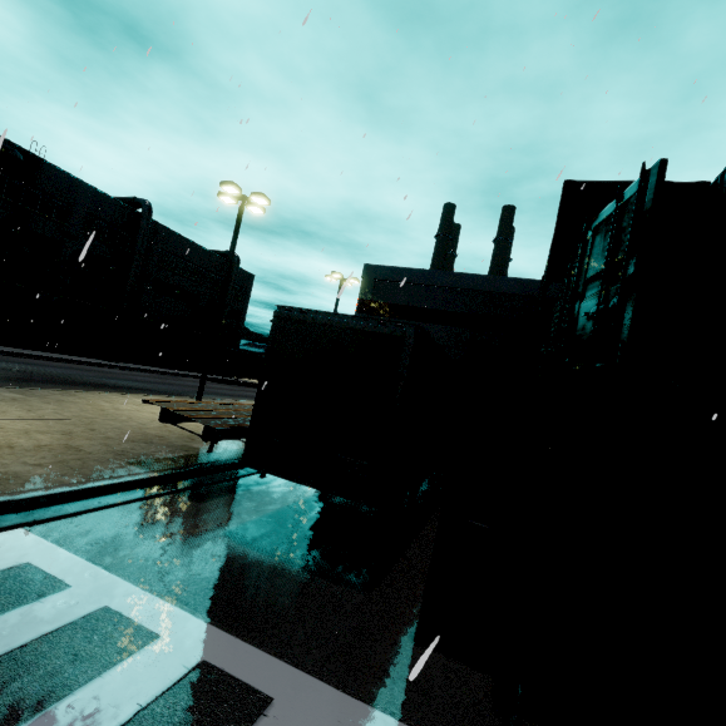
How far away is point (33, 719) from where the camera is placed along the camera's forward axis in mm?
3025

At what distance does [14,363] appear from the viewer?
24.5m

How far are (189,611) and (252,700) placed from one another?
1482 millimetres

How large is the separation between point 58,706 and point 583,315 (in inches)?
225

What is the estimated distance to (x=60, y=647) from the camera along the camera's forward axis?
3.75 metres

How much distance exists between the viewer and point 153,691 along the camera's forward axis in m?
3.48

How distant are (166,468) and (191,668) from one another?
597 cm

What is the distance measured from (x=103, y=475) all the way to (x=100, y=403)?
921 centimetres

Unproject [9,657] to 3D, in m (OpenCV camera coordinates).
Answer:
(-3.13, 2.61, 3.53)

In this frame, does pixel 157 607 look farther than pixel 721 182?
No

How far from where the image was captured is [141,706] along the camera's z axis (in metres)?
3.31

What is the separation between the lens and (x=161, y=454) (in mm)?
10099

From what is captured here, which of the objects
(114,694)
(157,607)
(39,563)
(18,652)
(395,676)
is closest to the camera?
(114,694)

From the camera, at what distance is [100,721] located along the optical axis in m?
3.11

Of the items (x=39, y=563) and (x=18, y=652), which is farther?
(x=39, y=563)

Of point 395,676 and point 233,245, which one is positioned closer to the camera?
point 395,676

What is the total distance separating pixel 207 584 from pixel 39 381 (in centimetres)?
1946

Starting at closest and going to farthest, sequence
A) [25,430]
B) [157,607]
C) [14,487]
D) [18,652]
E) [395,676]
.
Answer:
[18,652] < [395,676] < [157,607] < [14,487] < [25,430]

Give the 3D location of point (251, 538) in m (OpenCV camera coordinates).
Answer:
(-1.95, 3.06, 6.96)

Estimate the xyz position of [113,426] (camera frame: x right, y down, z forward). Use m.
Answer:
(-7.48, 1.92, 12.02)

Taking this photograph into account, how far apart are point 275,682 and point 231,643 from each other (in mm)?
698

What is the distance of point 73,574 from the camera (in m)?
4.89

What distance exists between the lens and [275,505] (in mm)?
8847
